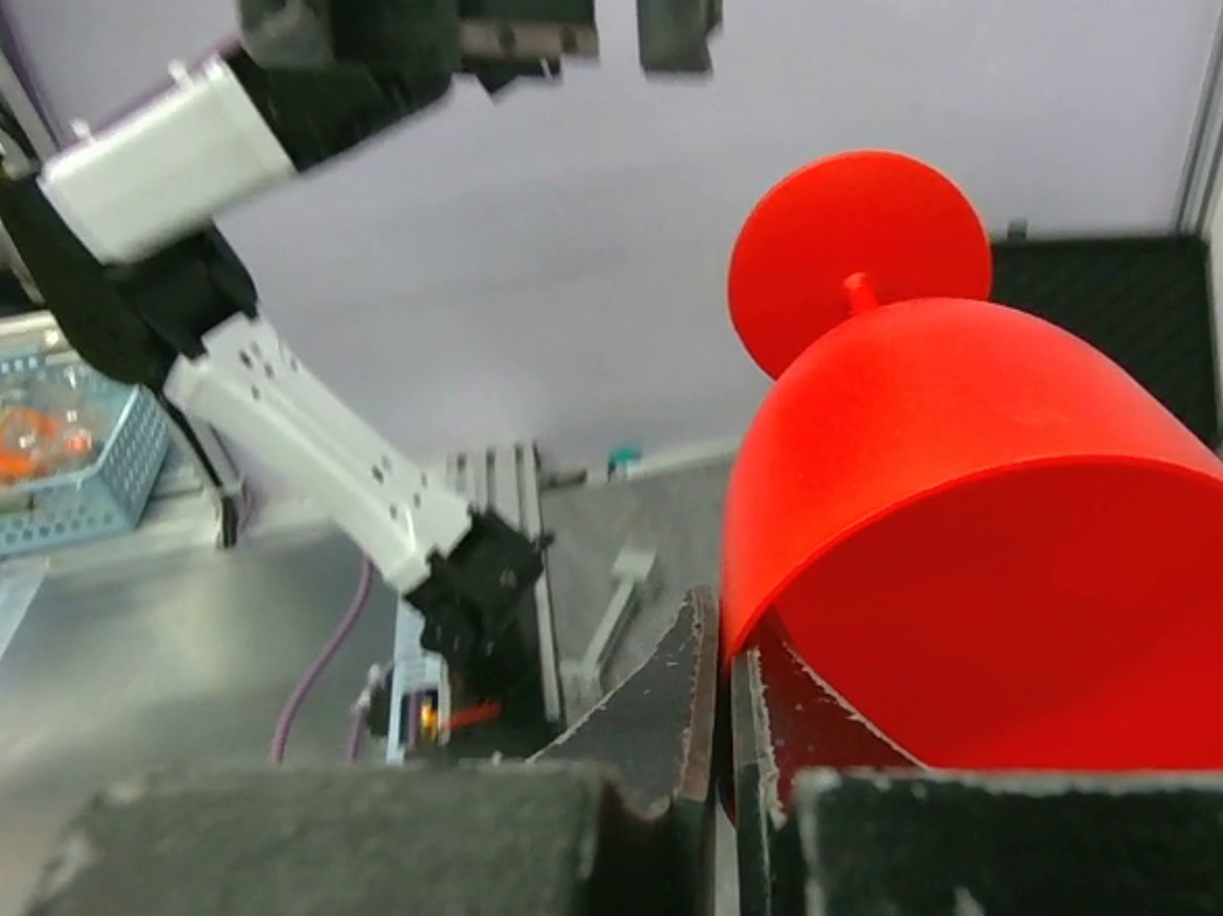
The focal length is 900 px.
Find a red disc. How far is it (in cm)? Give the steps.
Pixel: (866, 217)
Endpoints: (730, 294), (969, 204)
Size in pixels = √((969 − 730)² + (294 − 204)²) = 255 px
Real size ≈ 7.0 cm
Depth = focal length × real size ÷ size in pixels = 900 × 7.0 ÷ 255 = 24.7 cm
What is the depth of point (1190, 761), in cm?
14.7
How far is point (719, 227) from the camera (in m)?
0.84
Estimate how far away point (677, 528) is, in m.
0.83
